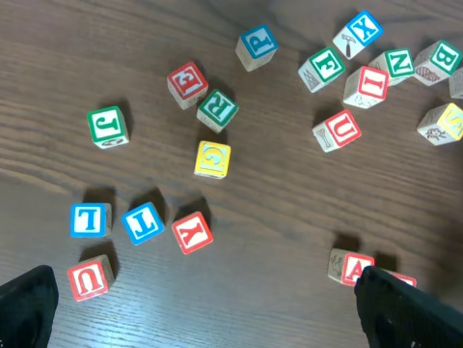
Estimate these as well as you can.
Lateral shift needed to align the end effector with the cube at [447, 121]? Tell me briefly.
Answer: Approximately 24.8 cm to the right.
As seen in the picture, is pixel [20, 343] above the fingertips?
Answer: No.
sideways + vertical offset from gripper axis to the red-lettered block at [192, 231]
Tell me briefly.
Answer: Go 1.0 cm to the left and 10.1 cm down.
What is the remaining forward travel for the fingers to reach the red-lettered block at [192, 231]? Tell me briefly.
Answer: Something like 16.3 cm.
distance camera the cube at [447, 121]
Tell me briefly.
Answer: Close to 31.5 cm.
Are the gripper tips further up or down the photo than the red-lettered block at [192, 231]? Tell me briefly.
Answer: The gripper tips are further down in the photo.
